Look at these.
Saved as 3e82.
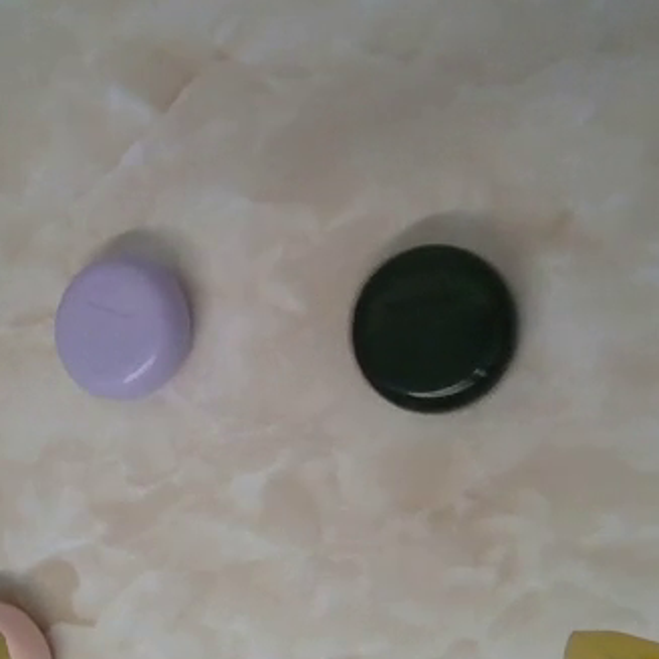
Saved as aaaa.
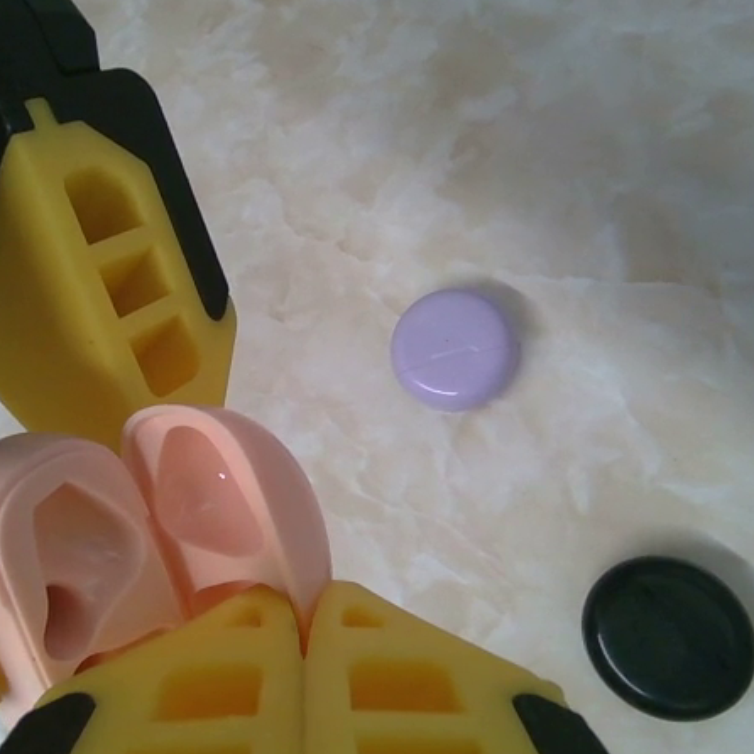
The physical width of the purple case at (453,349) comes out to 4.9 centimeters.
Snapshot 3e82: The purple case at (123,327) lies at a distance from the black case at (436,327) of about 10.2 centimeters.
